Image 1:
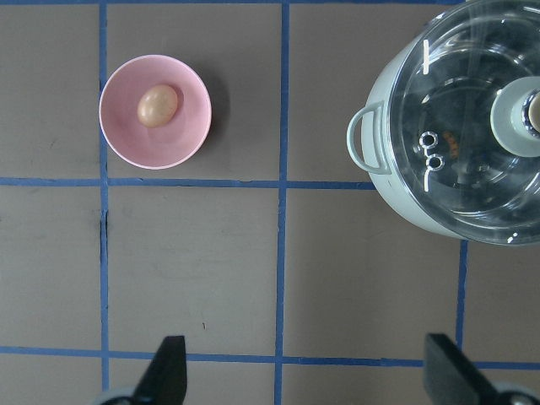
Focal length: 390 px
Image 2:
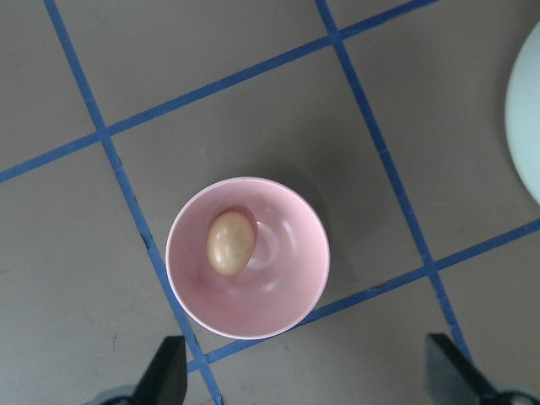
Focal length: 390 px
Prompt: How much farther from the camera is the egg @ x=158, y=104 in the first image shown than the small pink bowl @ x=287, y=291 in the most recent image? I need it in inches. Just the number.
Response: 5.6

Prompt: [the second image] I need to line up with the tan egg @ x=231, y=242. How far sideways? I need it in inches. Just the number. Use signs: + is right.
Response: -1.9

